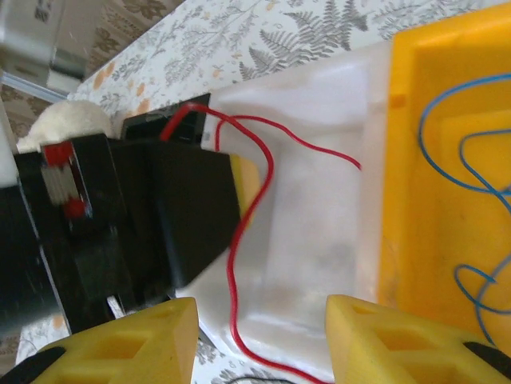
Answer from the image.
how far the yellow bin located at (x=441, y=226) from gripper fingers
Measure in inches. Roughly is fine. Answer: It's 5 inches.
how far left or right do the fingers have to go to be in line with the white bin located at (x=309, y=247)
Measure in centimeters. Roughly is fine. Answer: Best guess: 4 centimeters right.
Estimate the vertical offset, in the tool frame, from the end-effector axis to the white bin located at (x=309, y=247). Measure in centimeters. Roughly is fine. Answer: Move 6 centimeters down.
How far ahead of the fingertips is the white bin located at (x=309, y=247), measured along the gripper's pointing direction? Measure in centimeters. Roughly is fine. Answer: 12 centimeters.
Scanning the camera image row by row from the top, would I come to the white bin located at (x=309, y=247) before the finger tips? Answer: Yes.
